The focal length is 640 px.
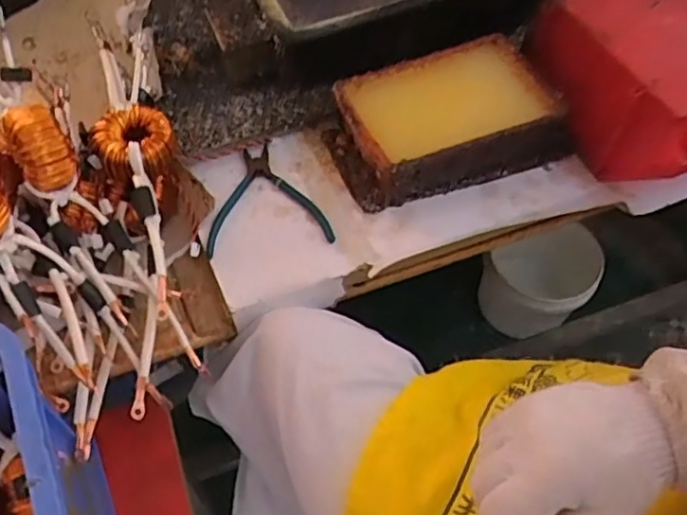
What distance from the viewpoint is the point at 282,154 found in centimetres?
69.8

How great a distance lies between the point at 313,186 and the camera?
674 millimetres

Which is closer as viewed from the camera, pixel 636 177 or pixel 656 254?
pixel 636 177

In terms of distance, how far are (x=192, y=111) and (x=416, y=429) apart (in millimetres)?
447

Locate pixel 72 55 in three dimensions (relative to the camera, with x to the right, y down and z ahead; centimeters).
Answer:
(-35.1, -26.3, 79.0)

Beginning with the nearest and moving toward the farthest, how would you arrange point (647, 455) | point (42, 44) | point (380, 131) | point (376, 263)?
point (647, 455) < point (376, 263) < point (380, 131) < point (42, 44)

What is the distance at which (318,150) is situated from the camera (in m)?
0.704

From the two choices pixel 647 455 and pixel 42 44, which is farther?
pixel 42 44

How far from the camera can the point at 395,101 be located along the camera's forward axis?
679 millimetres

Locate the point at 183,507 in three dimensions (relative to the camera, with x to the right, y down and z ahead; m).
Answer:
(-0.149, 0.233, 0.582)

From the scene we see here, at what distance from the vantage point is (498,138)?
62.7 cm

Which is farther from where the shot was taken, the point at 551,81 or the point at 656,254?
the point at 656,254

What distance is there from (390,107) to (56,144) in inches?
13.36

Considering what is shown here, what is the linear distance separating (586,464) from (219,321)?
0.356 metres

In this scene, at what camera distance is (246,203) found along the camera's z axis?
2.160 feet

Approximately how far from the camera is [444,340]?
147.1 cm

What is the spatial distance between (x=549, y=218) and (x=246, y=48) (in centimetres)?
36.5

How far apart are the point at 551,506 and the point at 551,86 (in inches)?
16.56

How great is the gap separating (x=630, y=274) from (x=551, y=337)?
0.276 metres

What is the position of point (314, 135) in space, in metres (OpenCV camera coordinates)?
(-0.034, -0.136, 0.712)

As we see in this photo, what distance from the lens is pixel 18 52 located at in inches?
32.24

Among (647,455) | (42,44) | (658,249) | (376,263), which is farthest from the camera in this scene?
(658,249)

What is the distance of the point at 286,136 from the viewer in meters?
0.710
